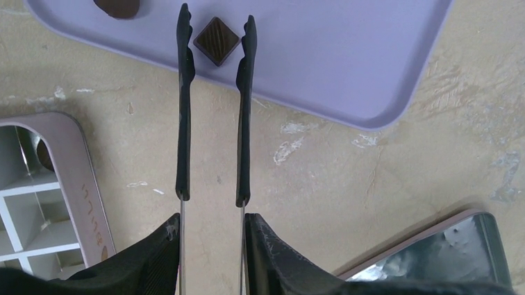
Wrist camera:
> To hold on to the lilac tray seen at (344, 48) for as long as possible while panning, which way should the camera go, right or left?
Right.
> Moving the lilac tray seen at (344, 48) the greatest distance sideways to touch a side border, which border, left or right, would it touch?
Left.
